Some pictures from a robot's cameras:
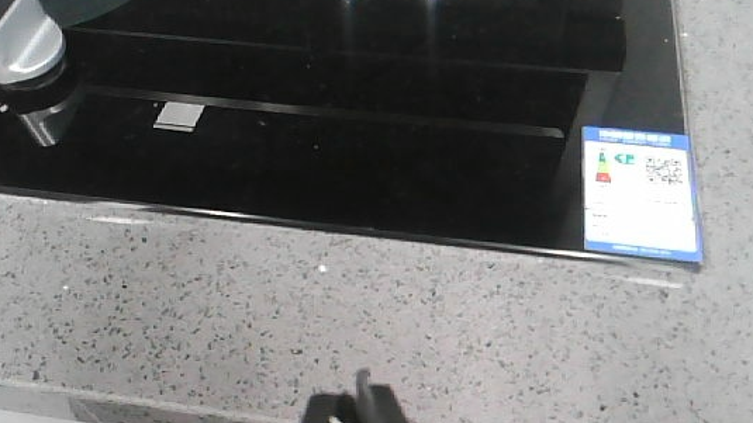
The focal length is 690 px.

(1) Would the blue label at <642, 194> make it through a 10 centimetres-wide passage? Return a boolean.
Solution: True
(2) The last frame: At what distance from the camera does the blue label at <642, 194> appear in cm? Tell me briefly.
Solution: About 29.4 centimetres from the camera.
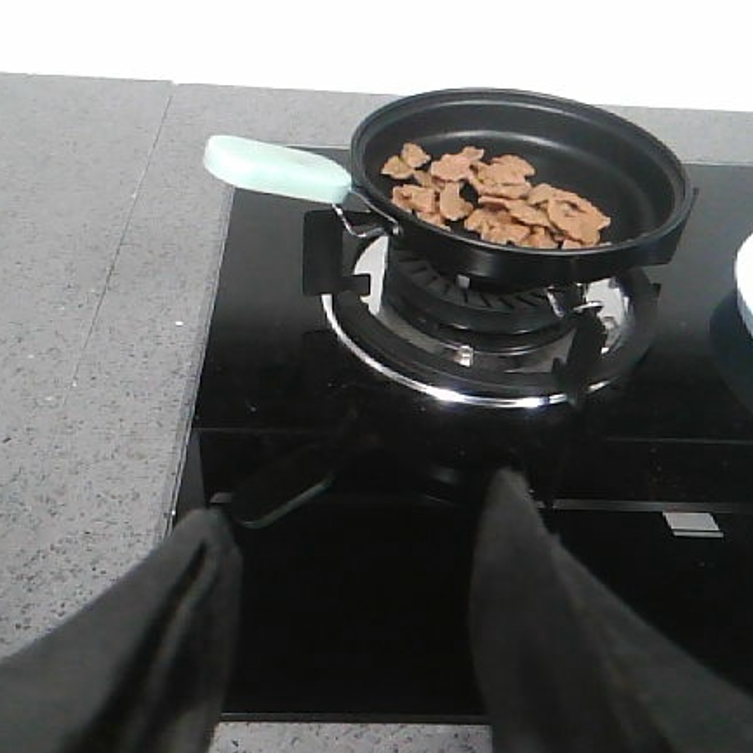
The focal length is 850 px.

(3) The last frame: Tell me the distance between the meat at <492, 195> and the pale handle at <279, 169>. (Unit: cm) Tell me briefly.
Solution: I get 12.6 centimetres.
